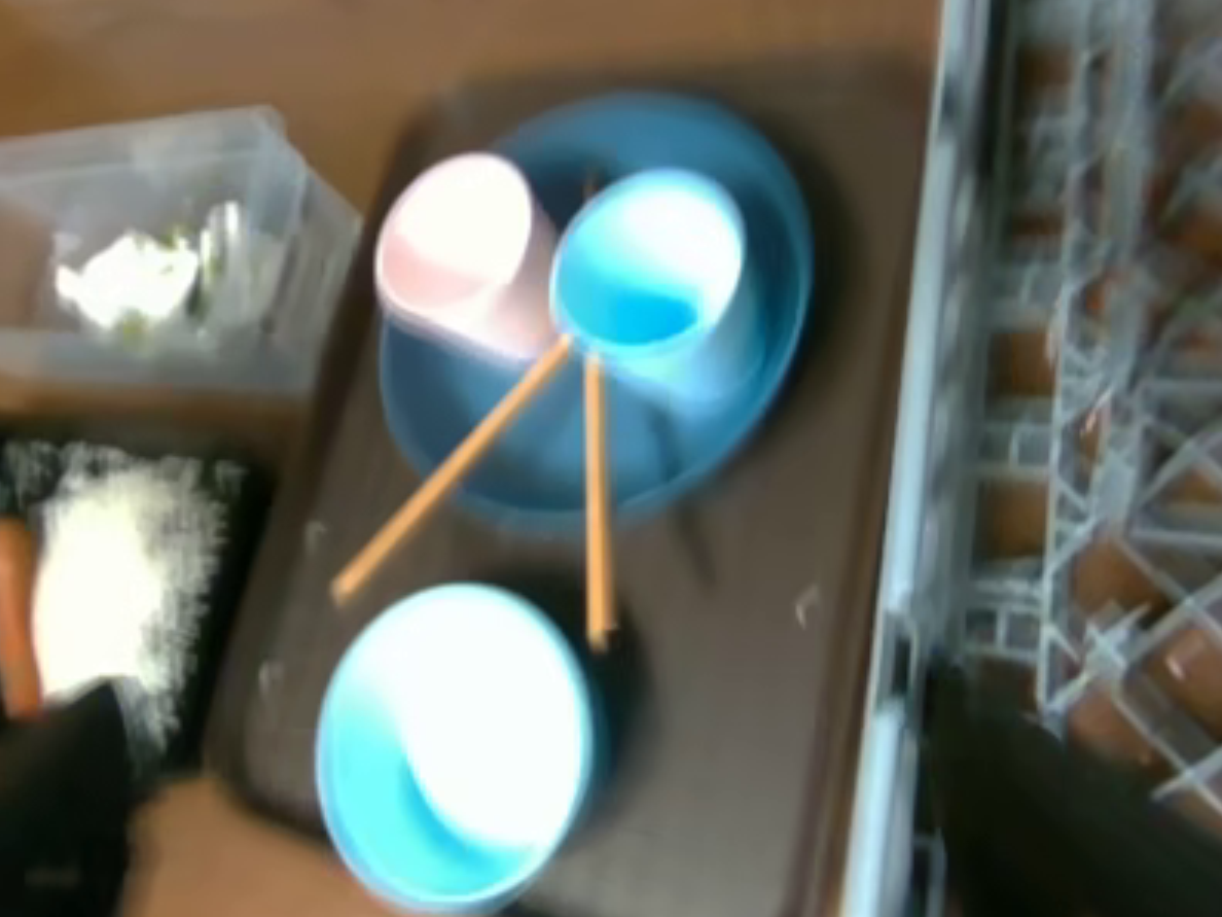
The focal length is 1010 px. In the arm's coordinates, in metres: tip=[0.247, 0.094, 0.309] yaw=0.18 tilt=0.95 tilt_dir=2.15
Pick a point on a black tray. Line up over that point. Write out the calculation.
Black tray: pixel (692, 869)
Spot straight below the gripper: (936, 813)
Error right in the image ≈ -0.091 m
Error up in the image ≈ -0.019 m
Image right, in the arm's axes = (cos(yaw), sin(yaw)) = (cos(0.18), sin(0.18)) = (0.984, 0.179)
Image up, in the arm's axes = (-sin(yaw), cos(yaw)) = (-0.179, 0.984)
Move = error right × image right + error up × image up = -0.091 × (0.984, 0.179) + (-0.019) × (-0.179, 0.984) = (-0.086, -0.035) m
Goal = tip + move = (0.247, 0.094) + (-0.086, -0.035) = (0.161, 0.059) m
Length of the move = √((-0.086)² + (-0.035)²) = 0.093 m
Lined up before moving (within 0.02 m)? 0.093 ≥ 0.02, so no
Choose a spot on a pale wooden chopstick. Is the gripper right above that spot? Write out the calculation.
Pale wooden chopstick: pixel (473, 446)
Spot straight below the gripper: (936, 813)
Error right in the image ≈ -0.158 m
Error up in the image ≈ 0.147 m
Image right, in the arm's axes = (cos(yaw), sin(yaw)) = (cos(0.18), sin(0.18)) = (0.984, 0.179)
Image up, in the arm's axes = (-sin(yaw), cos(yaw)) = (-0.179, 0.984)
Move = error right × image right + error up × image up = -0.158 × (0.984, 0.179) + 0.147 × (-0.179, 0.984) = (-0.182, 0.116) m
Goal = tip + move = (0.247, 0.094) + (-0.182, 0.116) = (0.065, 0.210) m
Length of the move = √((-0.182)² + 0.116²) = 0.216 m
Lined up (within 0.02 m)? 0.216 ≥ 0.02, so no
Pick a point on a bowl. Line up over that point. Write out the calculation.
Bowl: pixel (461, 736)
Spot straight below the gripper: (936, 813)
Error right in the image ≈ -0.192 m
Error up in the image ≈ 0.033 m
Image right, in the arm's axes = (cos(yaw), sin(yaw)) = (cos(0.18), sin(0.18)) = (0.984, 0.179)
Image up, in the arm's axes = (-sin(yaw), cos(yaw)) = (-0.179, 0.984)
Move = error right × image right + error up × image up = -0.192 × (0.984, 0.179) + 0.033 × (-0.179, 0.984) = (-0.195, -0.002) m
Goal = tip + move = (0.247, 0.094) + (-0.195, -0.002) = (0.052, 0.092) m
Length of the move = √((-0.195)² + (-0.002)²) = 0.195 m
Lined up before moving (within 0.02 m)? 0.195 ≥ 0.02, so no
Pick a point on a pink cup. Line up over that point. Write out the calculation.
Pink cup: pixel (467, 242)
Spot straight below the gripper: (936, 813)
Error right in the image ≈ -0.153 m
Error up in the image ≈ 0.237 m
Image right, in the arm's axes = (cos(yaw), sin(yaw)) = (cos(0.18), sin(0.18)) = (0.984, 0.179)
Image up, in the arm's axes = (-sin(yaw), cos(yaw)) = (-0.179, 0.984)
Move = error right × image right + error up × image up = -0.153 × (0.984, 0.179) + 0.237 × (-0.179, 0.984) = (-0.193, 0.206) m
Goal = tip + move = (0.247, 0.094) + (-0.193, 0.206) = (0.054, 0.300) m
Length of the move = √((-0.193)² + 0.206²) = 0.282 m
Lined up before moving (within 0.02 m)? 0.282 ≥ 0.02, so no
